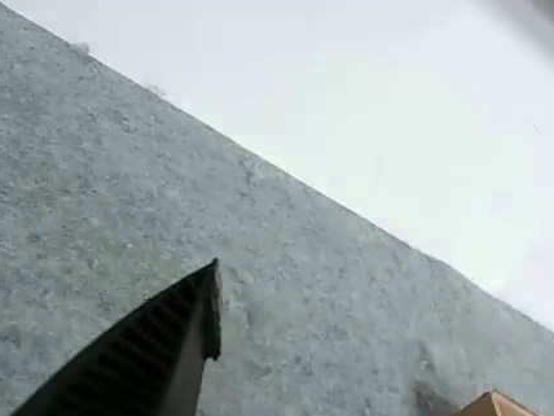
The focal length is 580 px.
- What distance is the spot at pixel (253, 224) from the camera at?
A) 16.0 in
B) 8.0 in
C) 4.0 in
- A)
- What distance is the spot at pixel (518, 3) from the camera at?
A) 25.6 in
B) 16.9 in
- B)
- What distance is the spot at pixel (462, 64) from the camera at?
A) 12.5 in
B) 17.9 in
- B)
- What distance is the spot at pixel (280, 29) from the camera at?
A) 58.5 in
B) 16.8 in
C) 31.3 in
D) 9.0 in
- B)
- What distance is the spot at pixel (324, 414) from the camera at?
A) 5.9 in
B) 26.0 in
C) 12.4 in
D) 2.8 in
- C)
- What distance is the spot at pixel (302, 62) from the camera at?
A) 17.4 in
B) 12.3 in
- A)
